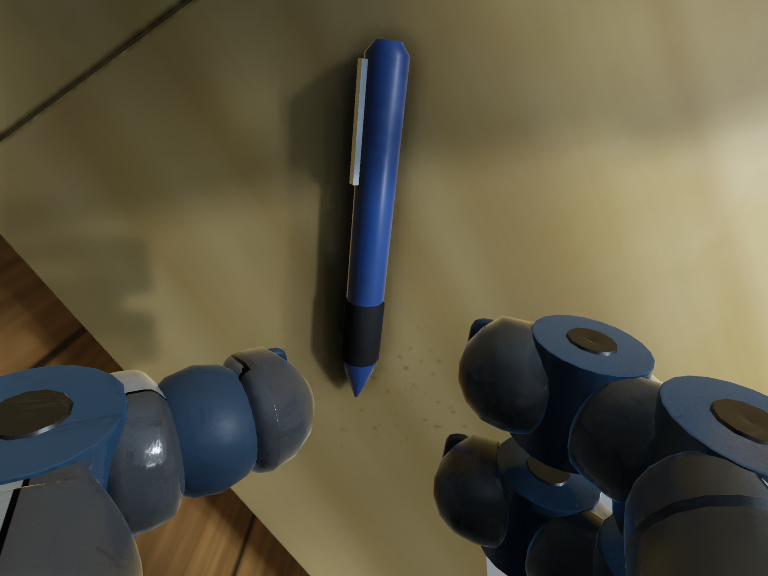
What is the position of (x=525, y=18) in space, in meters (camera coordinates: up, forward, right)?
(0.087, 0.156, 0.046)

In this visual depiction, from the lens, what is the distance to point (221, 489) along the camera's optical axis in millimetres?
86

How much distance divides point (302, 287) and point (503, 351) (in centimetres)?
12.7

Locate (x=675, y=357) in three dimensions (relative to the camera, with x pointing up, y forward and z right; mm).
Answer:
(-30, 206, 124)

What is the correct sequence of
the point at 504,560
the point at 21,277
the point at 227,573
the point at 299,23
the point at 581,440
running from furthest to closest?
1. the point at 227,573
2. the point at 21,277
3. the point at 299,23
4. the point at 504,560
5. the point at 581,440

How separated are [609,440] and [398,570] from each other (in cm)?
23.7

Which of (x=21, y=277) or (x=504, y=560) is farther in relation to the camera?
(x=21, y=277)

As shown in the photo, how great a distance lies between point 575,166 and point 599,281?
0.05 metres

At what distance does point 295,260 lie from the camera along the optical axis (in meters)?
0.19

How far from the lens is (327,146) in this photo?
176 mm

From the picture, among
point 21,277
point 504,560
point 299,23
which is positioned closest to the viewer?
point 504,560

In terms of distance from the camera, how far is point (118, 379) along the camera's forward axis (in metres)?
0.08

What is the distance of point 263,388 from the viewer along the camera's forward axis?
0.09m

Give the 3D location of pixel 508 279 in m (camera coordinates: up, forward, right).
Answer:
(0.003, 0.194, 0.050)

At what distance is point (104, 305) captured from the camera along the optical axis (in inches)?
8.13

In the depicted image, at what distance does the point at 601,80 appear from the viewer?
163 mm

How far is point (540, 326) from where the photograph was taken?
9.0 cm

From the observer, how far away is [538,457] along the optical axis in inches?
3.46

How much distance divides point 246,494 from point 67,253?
14.3 cm

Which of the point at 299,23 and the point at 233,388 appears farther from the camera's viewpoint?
the point at 299,23

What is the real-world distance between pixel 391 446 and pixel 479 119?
152 mm

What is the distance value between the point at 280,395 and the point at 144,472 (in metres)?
0.03

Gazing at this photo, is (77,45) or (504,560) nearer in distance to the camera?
(504,560)
